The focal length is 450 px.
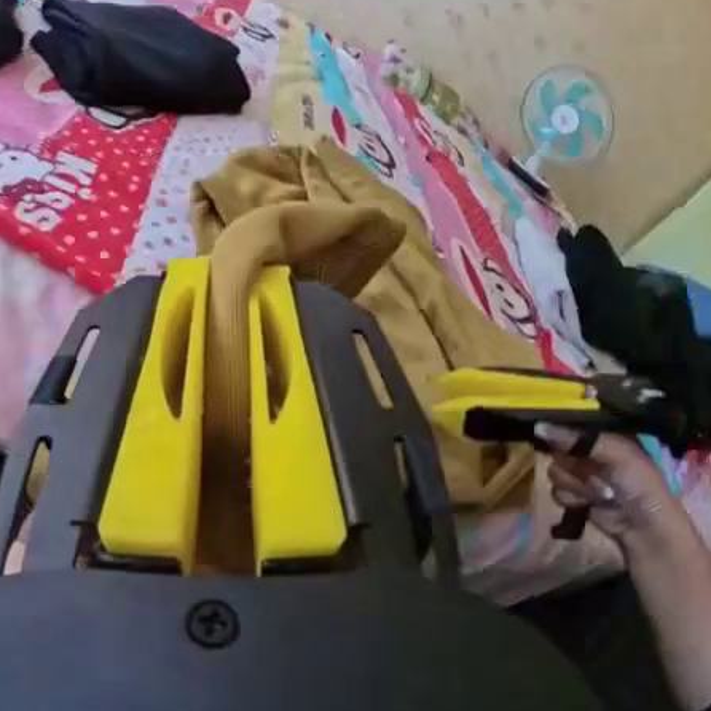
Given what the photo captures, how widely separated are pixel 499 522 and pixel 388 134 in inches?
33.34

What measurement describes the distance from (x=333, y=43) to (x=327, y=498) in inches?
64.78

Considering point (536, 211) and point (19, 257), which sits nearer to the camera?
point (19, 257)

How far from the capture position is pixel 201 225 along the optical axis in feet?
1.171

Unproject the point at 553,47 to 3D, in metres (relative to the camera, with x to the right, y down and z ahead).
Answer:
(0.884, -1.164, 1.493)

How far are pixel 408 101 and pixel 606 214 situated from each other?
1.338 meters

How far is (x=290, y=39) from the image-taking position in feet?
3.469

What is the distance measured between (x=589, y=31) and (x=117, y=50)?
190.1 centimetres

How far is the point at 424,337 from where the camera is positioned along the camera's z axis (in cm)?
46.1

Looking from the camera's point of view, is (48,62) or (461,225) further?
(461,225)

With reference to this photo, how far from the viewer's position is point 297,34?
3.802ft

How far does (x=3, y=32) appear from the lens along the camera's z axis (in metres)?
0.307

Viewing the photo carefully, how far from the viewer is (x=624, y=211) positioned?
82.66 inches

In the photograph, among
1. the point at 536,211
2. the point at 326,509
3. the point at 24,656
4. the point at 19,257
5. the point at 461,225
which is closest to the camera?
the point at 24,656

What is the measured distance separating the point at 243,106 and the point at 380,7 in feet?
3.970

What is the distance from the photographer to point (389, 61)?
1405 mm

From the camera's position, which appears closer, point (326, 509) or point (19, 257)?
point (326, 509)

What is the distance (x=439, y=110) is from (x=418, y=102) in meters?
0.084

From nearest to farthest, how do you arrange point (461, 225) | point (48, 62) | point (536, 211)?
point (48, 62) < point (461, 225) < point (536, 211)

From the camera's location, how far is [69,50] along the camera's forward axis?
38.5cm

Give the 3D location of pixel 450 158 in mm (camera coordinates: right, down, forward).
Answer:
(283, -526, 1177)

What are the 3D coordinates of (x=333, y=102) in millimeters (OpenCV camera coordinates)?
(-25, -523, 852)

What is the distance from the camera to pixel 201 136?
47.8cm
